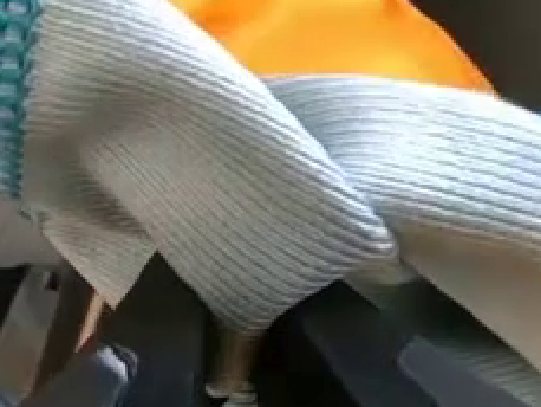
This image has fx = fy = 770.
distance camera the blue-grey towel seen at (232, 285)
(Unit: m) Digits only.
0.087
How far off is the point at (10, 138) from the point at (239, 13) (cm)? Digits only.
27.2
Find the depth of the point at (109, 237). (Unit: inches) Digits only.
4.0
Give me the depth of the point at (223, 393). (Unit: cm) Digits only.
9.6
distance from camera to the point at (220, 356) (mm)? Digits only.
91
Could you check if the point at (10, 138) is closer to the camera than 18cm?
Yes
